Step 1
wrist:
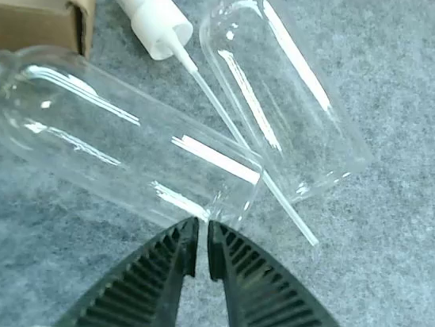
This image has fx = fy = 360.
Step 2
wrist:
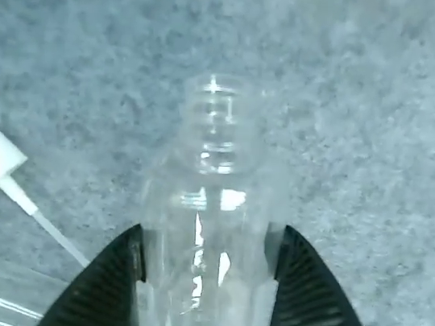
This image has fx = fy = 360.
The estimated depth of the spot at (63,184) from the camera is 151 mm.
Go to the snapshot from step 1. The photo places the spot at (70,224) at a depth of 138 mm.
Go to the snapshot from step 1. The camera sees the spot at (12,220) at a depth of 133 mm.
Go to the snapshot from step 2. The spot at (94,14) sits 122 mm from the camera.
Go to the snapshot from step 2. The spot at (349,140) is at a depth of 136 mm.
